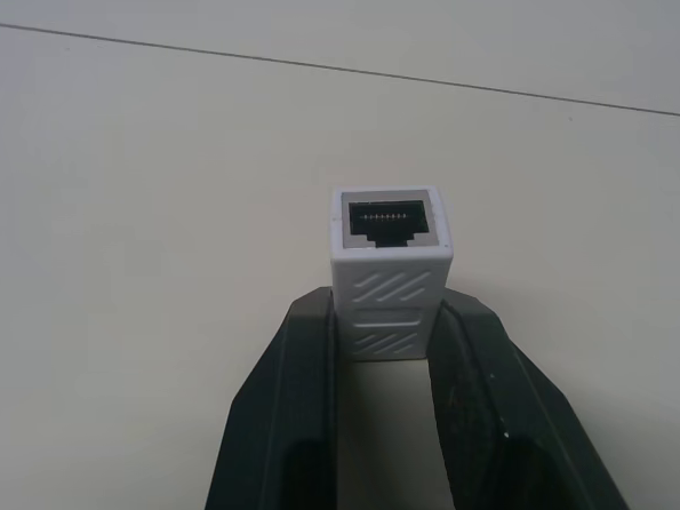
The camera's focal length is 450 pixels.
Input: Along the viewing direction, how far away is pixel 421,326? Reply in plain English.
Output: In camera coordinates, pixel 421,326 has a depth of 8.6 cm.
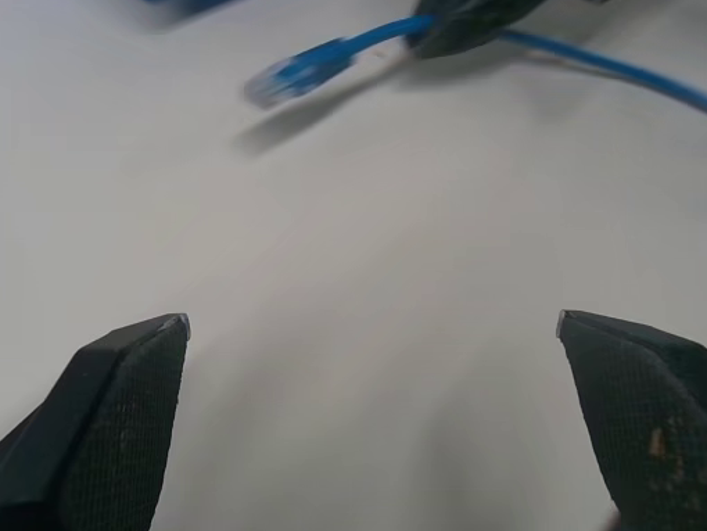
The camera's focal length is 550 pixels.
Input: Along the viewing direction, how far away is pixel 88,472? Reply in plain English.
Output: In camera coordinates, pixel 88,472 has a depth of 6.1 cm.
